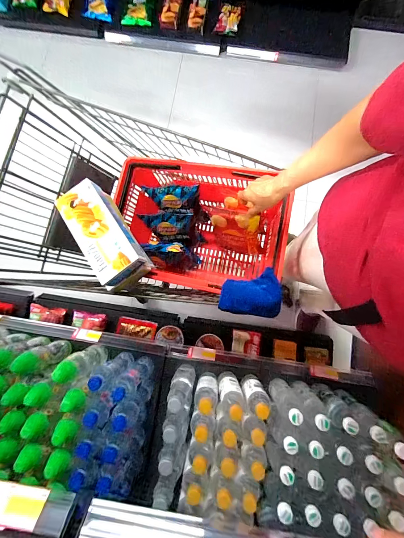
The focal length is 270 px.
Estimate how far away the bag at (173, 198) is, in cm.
82.4
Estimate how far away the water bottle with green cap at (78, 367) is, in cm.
79.4
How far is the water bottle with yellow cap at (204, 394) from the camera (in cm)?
78.7
